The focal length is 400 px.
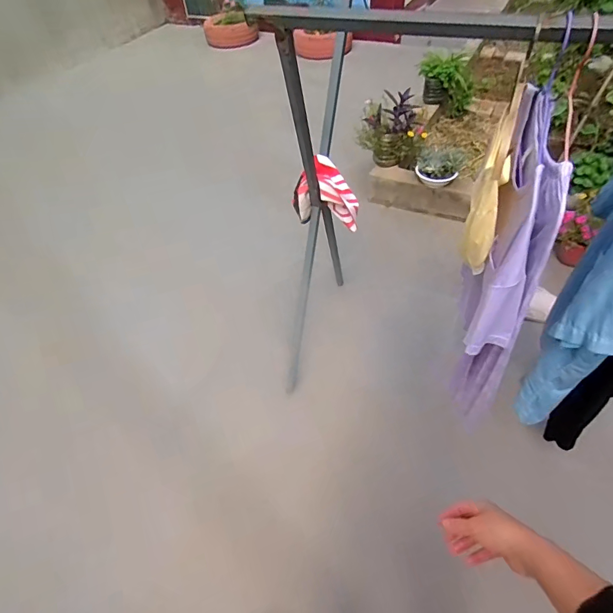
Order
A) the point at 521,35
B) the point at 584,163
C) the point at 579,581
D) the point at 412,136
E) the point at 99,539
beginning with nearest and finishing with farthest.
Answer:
the point at 579,581 < the point at 521,35 < the point at 99,539 < the point at 584,163 < the point at 412,136

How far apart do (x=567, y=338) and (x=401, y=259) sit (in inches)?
54.44

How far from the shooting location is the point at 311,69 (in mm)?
2416

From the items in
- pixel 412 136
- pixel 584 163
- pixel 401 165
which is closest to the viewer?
pixel 584 163

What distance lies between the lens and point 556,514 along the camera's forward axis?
5.110 feet

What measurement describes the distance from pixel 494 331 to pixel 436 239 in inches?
53.74

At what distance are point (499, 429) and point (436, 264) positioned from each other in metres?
0.819

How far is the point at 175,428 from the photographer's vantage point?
1466 mm

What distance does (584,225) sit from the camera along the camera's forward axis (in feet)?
6.197

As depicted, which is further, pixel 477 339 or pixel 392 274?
pixel 392 274

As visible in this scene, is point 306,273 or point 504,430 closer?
point 306,273

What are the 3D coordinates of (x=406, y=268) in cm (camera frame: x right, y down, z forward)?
(51.4, -19.7, 206.4)

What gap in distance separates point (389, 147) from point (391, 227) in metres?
0.594

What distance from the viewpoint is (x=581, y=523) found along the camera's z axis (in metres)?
1.505

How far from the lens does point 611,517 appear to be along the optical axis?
1.468m

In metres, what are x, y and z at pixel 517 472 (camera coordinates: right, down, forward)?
(0.857, 0.673, 1.634)

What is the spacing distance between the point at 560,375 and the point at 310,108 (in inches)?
90.71

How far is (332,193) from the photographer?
120.4 centimetres

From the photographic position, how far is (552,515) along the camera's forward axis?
1567 mm

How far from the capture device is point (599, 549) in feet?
4.901

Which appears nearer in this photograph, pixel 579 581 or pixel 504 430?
pixel 579 581

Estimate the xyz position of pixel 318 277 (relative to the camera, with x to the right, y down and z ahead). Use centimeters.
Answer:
(6.3, -15.2, 210.4)

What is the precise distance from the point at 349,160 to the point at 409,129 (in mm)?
386
